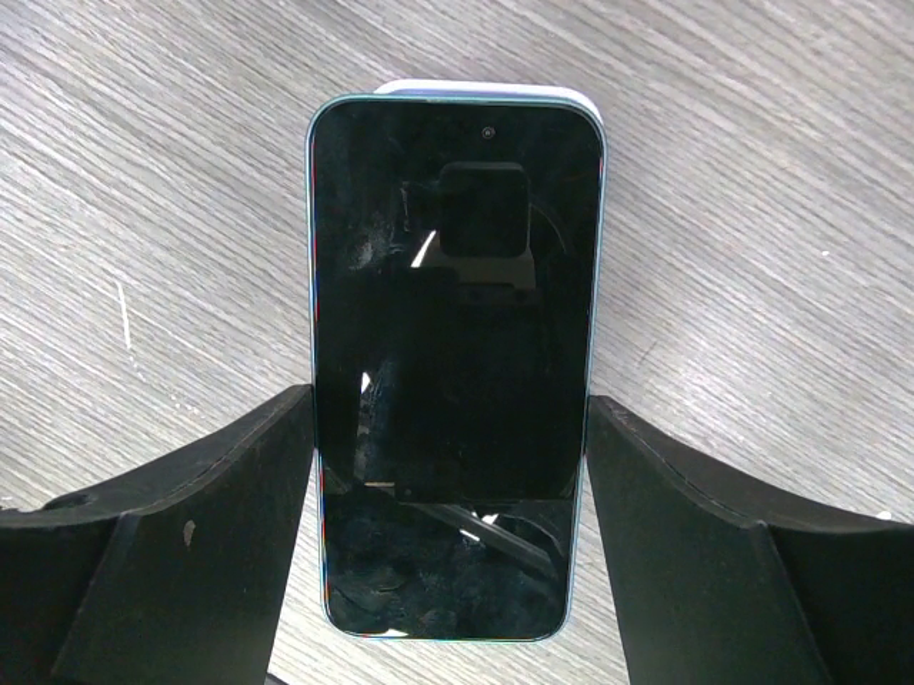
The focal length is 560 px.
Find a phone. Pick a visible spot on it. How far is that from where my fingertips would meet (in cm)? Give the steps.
Where the fingertips would meet: at (448, 409), depth ≈ 14.9 cm
Phone: at (454, 191), depth ≈ 13.4 cm
Ahead = object depth - fingertip depth = 13.4 - 14.9 = -1.5 cm
Right of the fingertips ≈ 0.2 cm
Down from the fingertips ≈ -5.4 cm
Straight-line distance = √(ahead² + right² + down²) = √((-1.5)² + 0.2² + (-5.4)²) = 5.6 cm
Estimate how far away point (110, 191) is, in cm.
19.5
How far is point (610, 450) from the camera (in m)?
0.124
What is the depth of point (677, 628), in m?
0.087
